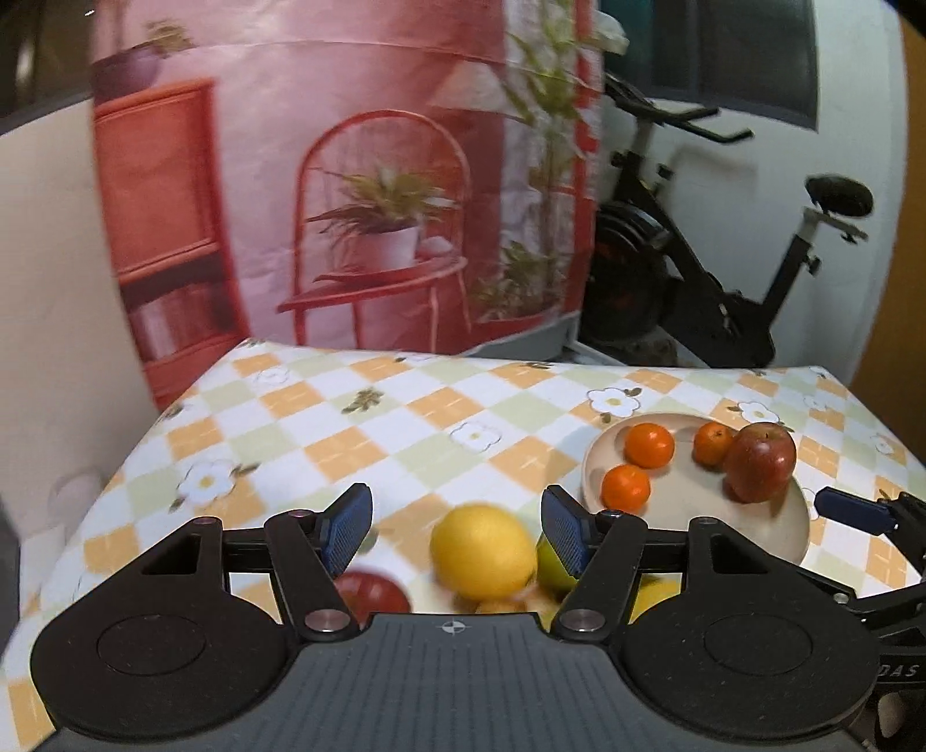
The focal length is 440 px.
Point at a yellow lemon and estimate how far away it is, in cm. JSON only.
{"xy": [484, 551], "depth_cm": 22.2}
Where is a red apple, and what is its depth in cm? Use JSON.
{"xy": [371, 596], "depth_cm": 18.9}
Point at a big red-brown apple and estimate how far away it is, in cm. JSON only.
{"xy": [760, 461], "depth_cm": 26.7}
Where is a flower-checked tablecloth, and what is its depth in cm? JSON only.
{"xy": [440, 405], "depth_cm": 42.3}
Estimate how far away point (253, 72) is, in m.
0.51
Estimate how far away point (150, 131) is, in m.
0.45
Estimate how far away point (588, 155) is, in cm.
109.5
